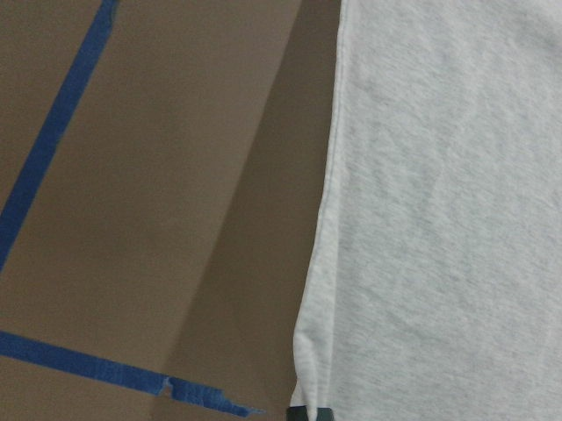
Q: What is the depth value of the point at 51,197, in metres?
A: Approximately 0.191 m
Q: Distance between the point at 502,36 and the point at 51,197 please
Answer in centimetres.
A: Approximately 28.4 cm
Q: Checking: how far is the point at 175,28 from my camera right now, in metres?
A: Approximately 0.214 m
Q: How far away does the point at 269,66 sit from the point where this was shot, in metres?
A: Approximately 0.227 m
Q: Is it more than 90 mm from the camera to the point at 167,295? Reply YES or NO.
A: YES
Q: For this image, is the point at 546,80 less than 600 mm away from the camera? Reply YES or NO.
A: YES
